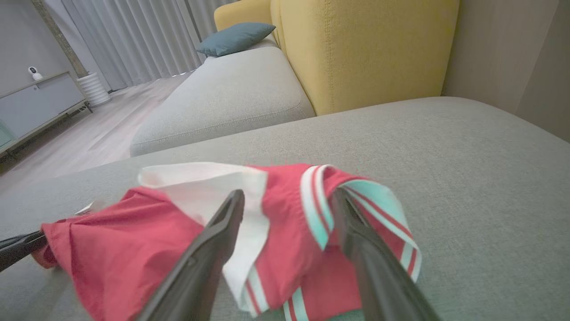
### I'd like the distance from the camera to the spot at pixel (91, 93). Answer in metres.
2.672 metres.

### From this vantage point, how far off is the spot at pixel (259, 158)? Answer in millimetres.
330 millimetres.

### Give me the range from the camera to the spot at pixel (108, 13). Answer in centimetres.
285.7 centimetres.

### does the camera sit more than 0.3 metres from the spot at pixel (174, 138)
Yes.

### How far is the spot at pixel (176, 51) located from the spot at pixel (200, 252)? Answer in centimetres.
402.8 centimetres.

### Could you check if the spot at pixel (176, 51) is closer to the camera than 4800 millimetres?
Yes.

